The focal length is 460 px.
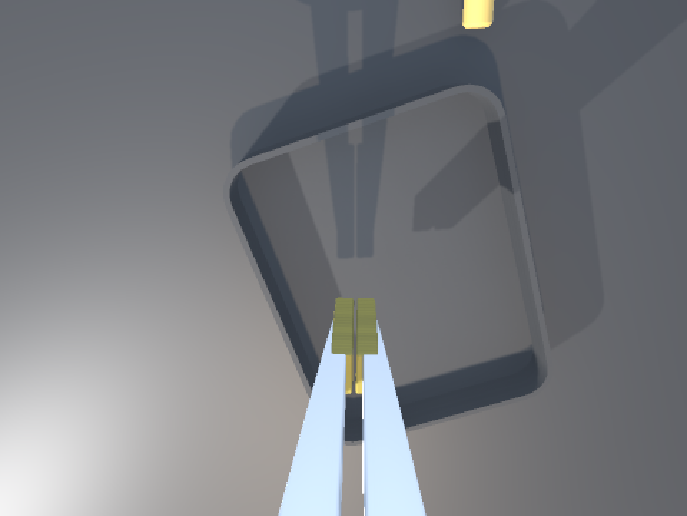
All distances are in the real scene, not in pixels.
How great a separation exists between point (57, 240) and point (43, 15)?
0.256ft

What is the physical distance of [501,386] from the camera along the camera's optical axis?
196mm

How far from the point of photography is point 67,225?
0.572ft

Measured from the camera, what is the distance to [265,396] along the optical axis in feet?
0.674

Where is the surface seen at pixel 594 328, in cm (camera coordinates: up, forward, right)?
(-3.0, 19.7, 10.8)

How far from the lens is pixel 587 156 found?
170 mm

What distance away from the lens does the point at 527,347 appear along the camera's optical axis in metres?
0.196

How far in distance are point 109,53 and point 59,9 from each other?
1.9 centimetres

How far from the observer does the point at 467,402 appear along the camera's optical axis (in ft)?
0.638

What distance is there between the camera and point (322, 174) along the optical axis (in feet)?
0.547

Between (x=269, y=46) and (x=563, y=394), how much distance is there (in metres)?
0.190

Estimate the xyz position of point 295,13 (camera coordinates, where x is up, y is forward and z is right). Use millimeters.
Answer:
(80, 150, -16)

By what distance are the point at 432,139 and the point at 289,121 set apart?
0.051m

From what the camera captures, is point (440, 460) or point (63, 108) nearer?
point (63, 108)

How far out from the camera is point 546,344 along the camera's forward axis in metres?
0.179

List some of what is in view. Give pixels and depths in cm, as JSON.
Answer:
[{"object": "tray", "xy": [405, 248], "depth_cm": 17.8}]
